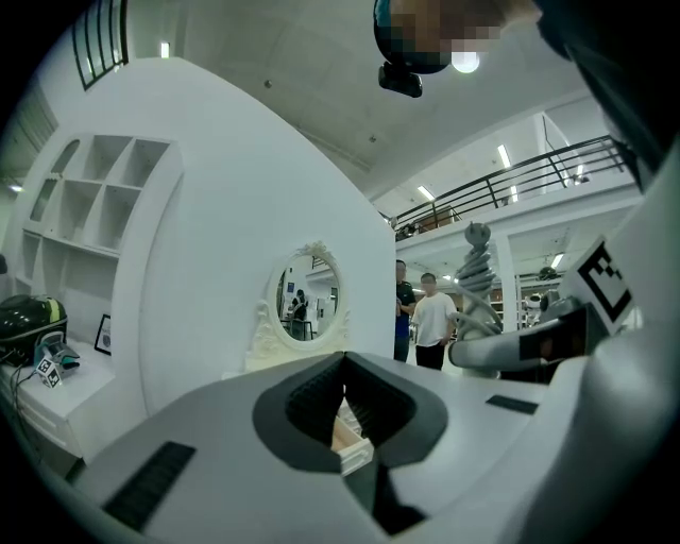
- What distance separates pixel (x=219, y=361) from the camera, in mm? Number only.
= 640
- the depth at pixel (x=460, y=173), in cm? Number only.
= 370.8
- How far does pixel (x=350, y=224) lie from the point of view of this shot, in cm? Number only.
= 130.5
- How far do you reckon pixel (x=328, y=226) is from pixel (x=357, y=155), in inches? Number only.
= 193.2
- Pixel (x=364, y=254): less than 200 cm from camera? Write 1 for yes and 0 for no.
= 1
